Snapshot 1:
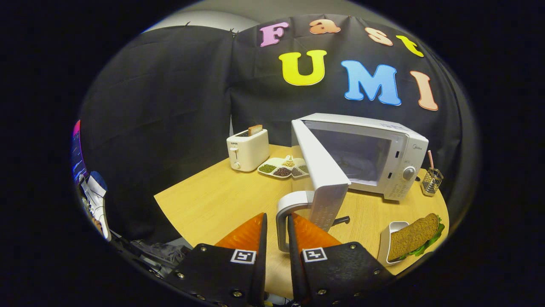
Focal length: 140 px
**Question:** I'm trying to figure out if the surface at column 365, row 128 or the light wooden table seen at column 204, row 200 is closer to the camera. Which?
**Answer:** the surface at column 365, row 128

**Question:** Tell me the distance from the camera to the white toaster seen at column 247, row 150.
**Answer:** approximately 56.9 cm

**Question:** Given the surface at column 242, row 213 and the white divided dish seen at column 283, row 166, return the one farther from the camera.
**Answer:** the white divided dish seen at column 283, row 166

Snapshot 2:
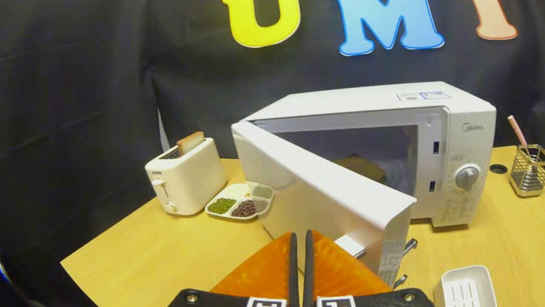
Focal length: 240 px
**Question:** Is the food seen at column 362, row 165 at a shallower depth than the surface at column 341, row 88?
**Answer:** yes

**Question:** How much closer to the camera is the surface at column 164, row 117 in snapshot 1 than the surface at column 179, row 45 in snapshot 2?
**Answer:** 27.7 cm

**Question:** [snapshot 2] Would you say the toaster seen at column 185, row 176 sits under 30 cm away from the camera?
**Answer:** no

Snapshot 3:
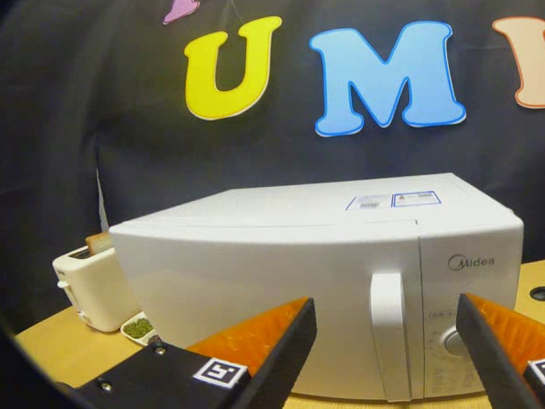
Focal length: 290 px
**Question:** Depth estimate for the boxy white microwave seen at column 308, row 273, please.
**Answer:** approximately 20.3 cm

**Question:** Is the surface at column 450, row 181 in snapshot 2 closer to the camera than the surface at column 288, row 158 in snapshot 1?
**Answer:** yes

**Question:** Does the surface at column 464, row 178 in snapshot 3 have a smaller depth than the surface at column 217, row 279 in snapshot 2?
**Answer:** no

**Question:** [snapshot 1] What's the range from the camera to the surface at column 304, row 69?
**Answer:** approximately 67.3 cm

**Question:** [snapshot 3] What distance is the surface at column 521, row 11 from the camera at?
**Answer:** approximately 36.6 cm

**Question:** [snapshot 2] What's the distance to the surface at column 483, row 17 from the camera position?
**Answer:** approximately 40.6 cm

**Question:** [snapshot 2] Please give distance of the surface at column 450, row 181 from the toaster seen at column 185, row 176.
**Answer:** approximately 55.9 cm

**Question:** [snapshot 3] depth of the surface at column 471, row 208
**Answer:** approximately 18.6 cm

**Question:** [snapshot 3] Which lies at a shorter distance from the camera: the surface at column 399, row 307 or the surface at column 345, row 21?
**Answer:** the surface at column 399, row 307

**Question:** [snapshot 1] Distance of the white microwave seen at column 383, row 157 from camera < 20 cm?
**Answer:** no

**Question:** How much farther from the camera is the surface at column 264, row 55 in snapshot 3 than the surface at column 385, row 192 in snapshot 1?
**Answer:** 34.2 cm

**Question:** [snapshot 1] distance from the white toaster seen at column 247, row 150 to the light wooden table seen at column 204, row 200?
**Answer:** approximately 28.8 cm

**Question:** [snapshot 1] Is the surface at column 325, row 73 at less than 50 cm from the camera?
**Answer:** no

